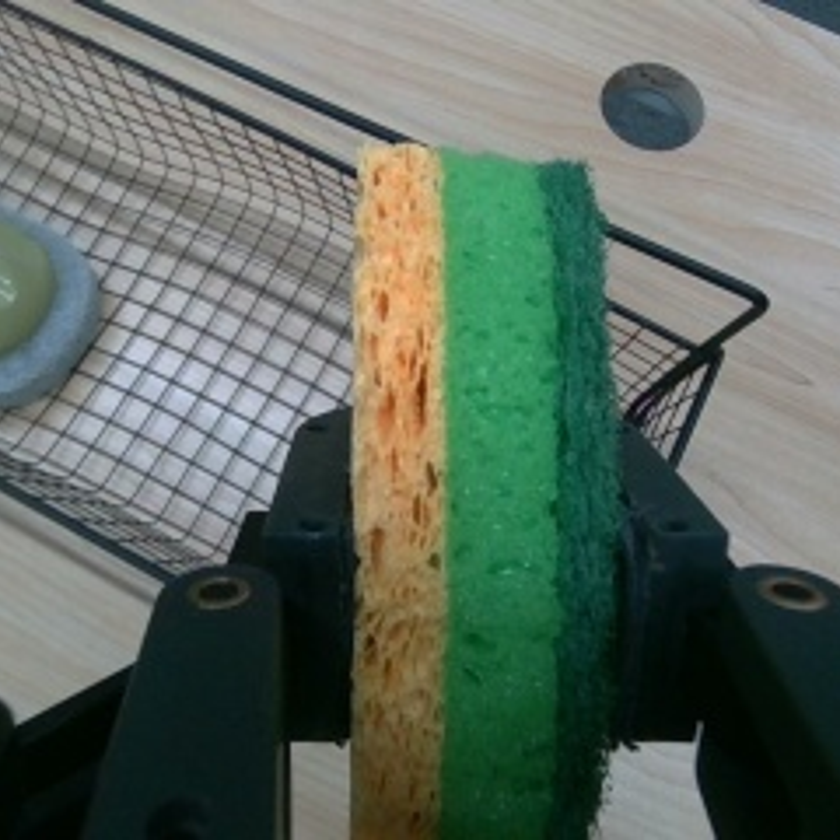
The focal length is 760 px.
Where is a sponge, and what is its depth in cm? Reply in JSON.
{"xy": [484, 400], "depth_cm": 7.3}
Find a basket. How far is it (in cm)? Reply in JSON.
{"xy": [201, 204], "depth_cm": 33.6}
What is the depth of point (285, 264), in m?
0.330
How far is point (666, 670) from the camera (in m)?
0.077
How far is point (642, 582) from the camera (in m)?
0.076
